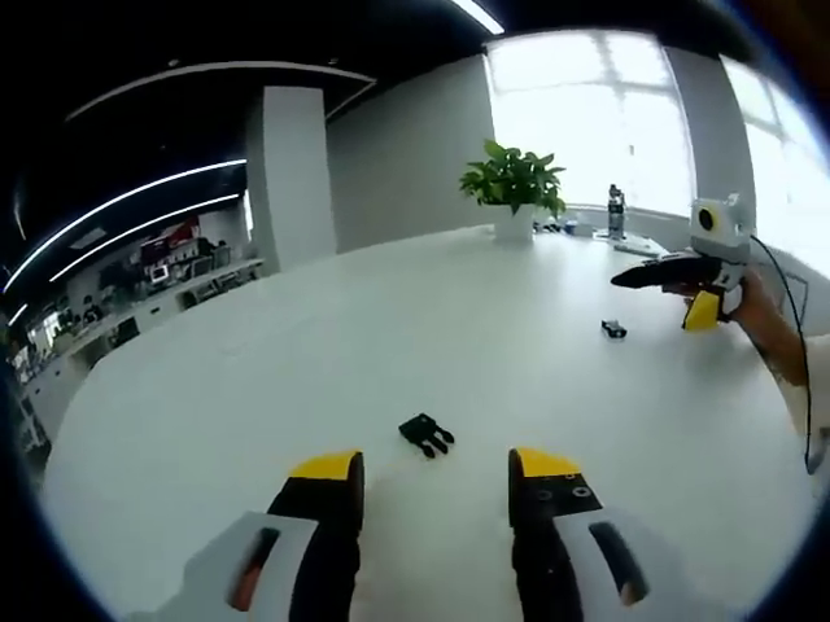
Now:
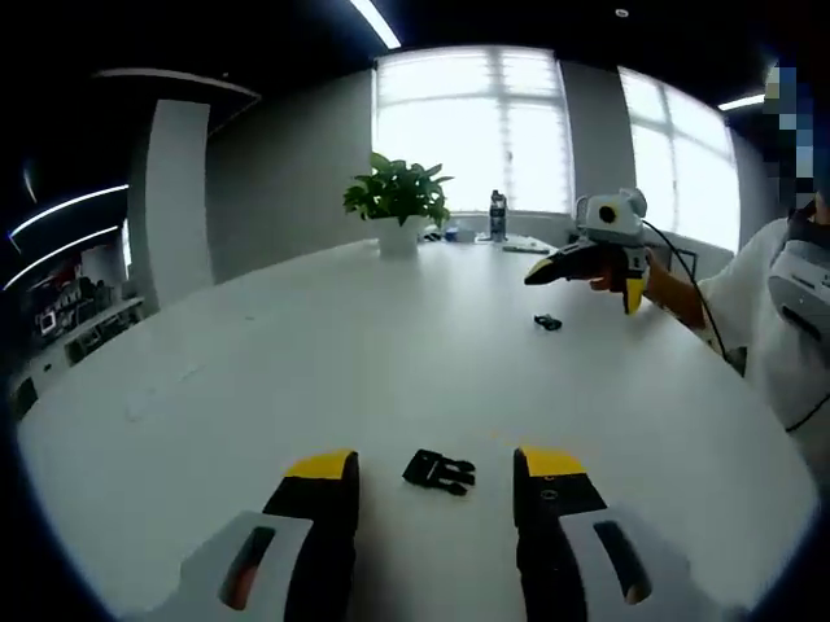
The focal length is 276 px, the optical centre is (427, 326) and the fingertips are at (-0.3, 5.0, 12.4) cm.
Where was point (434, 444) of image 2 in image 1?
[438, 414]
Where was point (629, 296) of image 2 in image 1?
[693, 310]
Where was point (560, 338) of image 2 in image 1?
[625, 349]
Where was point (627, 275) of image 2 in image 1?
[705, 289]
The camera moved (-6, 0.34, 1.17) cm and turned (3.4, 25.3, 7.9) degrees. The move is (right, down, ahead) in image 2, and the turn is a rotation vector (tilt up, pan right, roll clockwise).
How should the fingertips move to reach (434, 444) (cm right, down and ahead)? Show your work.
Match in image 1: (438, 414)
Lens distortion: small
With the camera's turn undone = (438, 414) rotated by (-3.4, -25.3, -7.9) degrees = (324, 446)
Shift in x = 324 − 434 = -110 px
Pixels from centre = 324 − 427 = -103 px
Depth = (focal length × move right − pixels from centre × move ahead) / shift = (276 × (-6) − (-103) × 1.17) / (-110) = (-1656 − (-120.51)) / (-110) = -1535.49 / (-110) = 14.0 cm
Right of the camera ≈ 0.4 cm
Down from the camera ≈ 6.4 cm
Offset = (right, down, depth) − fingertips = (0.4, 6.4, 14.0) − (-0.3, 5.0, 12.4) = (0.7, 1.4, 1.6) cm
Between the fingers? no
